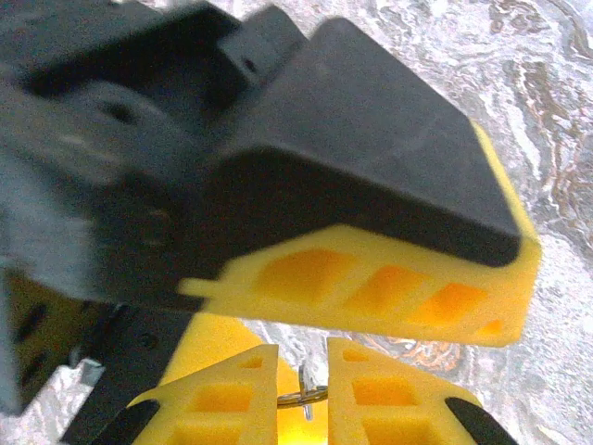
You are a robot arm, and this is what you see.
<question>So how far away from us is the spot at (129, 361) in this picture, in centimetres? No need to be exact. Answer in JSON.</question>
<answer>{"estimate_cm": 11}</answer>
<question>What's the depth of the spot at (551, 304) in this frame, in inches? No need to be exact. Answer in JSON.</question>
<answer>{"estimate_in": 9}</answer>
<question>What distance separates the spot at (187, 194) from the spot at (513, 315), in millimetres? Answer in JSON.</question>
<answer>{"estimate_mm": 56}</answer>
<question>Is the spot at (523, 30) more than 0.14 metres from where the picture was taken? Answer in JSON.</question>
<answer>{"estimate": true}</answer>
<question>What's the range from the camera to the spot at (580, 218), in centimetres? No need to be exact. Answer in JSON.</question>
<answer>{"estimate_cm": 26}</answer>
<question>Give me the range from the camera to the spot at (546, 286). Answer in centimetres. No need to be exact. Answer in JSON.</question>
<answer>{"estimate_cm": 25}</answer>
